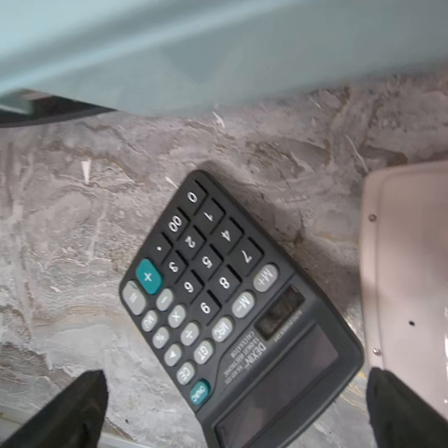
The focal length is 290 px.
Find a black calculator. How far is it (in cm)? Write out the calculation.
Pixel: (257, 348)
Opposite edges: (149, 234), (305, 428)
Size in the image = sqrt((305 - 149)^2 + (428 - 234)^2) = 249 px
True size: about 14.9 cm
Depth = focal length * true size / size in the image = 290 * 14.9 / 249 = 17.4 cm
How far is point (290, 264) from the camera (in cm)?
16.2
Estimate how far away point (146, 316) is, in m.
0.21
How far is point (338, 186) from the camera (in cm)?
17.4
